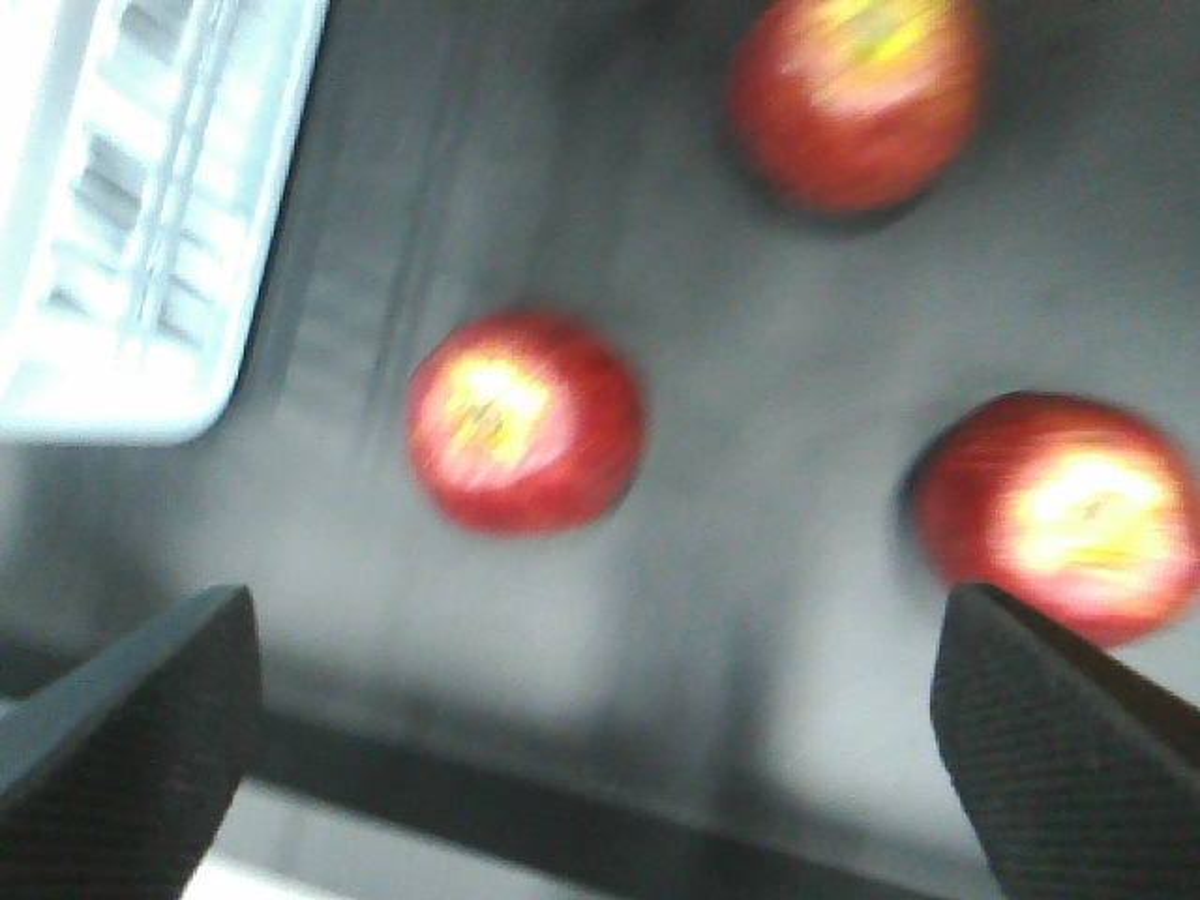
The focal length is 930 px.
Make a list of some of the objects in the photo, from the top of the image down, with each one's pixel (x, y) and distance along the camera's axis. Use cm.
1. red apple: [842, 105], 25.9 cm
2. red apple: [522, 422], 25.1 cm
3. red apple: [1082, 510], 23.2 cm

